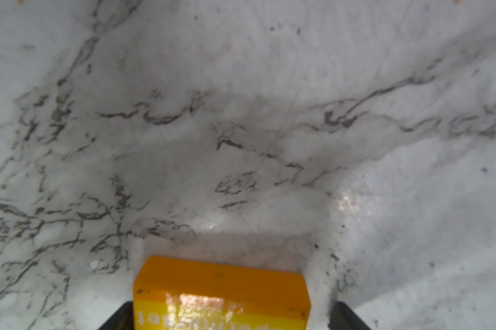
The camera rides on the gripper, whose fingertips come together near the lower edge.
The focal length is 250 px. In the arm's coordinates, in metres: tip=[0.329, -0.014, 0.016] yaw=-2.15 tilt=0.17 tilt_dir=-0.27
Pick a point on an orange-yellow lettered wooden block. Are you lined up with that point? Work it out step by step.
Orange-yellow lettered wooden block: at (209, 310)
Spot straight below the gripper: (233, 317)
Error right in the image ≈ -0.007 m
Error up in the image ≈ 0.013 m
Image right, in the arm's axes = (cos(yaw), sin(yaw)) = (cos(-2.15), sin(-2.15)) = (-0.547, -0.837)
Image up, in the arm's axes = (-sin(yaw), cos(yaw)) = (0.837, -0.547)
Move = error right * image right + error up * image up = -0.007 * (-0.547, -0.837) + 0.013 * (0.837, -0.547) = (0.015, -0.001) m
Target = tip + move = (0.329, -0.014) + (0.015, -0.001) = (0.344, -0.015) m
Distance to move = sqrt(0.015^2 + (-0.001)^2) = 0.015 m
Lined up (within 0.02 m)? 0.015 < 0.02, so yes
